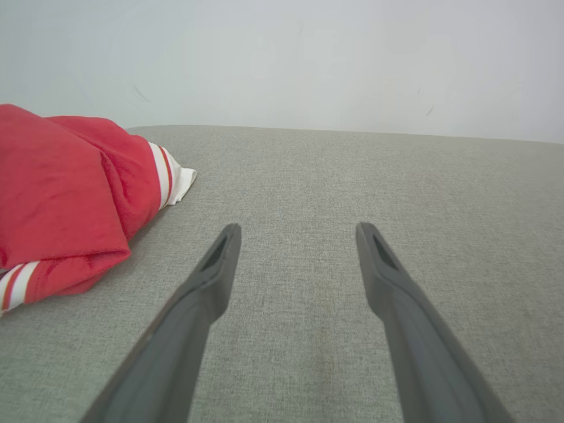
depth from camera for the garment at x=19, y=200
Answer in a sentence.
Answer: The depth of the garment at x=19, y=200 is 18 centimetres.
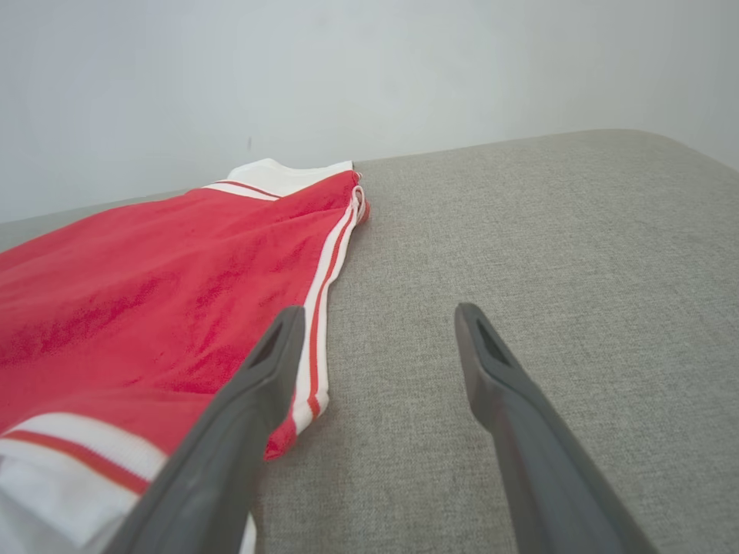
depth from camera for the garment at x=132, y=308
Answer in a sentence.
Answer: The depth of the garment at x=132, y=308 is 21 centimetres.
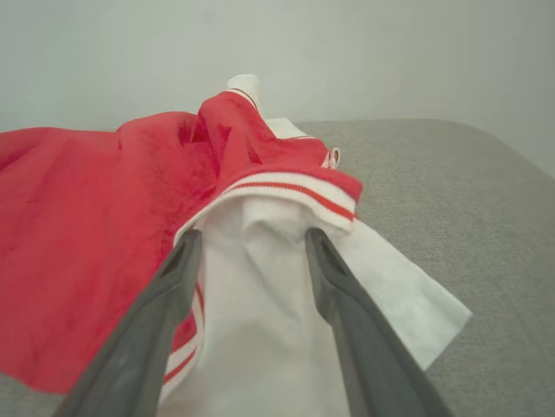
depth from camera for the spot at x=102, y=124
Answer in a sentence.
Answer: The depth of the spot at x=102, y=124 is 52 centimetres.
